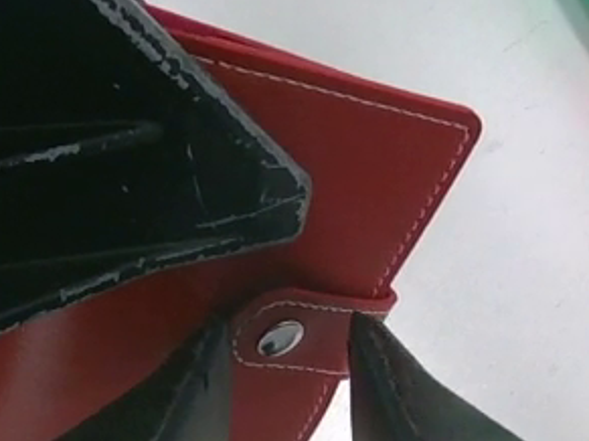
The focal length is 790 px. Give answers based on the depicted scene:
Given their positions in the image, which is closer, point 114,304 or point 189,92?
point 189,92

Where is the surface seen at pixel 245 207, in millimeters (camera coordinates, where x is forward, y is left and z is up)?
(127, 8, 2)

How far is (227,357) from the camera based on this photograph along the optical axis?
0.448 ft

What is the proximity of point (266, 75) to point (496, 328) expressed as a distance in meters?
0.25

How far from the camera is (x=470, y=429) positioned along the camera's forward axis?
0.294 ft

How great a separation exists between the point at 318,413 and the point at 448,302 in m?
0.18

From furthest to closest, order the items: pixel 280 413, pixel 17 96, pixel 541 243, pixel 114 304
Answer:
pixel 541 243 → pixel 280 413 → pixel 114 304 → pixel 17 96

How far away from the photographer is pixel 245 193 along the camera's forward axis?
0.411 ft

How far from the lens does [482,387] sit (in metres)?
0.34

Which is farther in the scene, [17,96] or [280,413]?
[280,413]

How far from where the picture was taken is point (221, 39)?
12.3cm

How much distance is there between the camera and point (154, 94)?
107 mm

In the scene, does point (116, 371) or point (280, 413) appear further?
point (280, 413)

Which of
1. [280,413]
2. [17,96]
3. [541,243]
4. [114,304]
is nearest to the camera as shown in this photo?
[17,96]

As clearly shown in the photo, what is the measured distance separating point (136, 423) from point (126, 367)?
5.4cm

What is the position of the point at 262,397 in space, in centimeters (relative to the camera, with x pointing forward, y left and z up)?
(16.2, 0.7, -3.6)

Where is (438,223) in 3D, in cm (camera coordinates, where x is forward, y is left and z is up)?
(34.0, -6.2, -0.1)

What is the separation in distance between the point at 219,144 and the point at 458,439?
56mm

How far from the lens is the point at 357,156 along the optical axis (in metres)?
0.14

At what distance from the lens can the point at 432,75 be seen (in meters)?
0.34

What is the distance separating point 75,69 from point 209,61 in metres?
0.03

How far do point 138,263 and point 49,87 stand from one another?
1.20 inches

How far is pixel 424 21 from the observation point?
0.34 meters
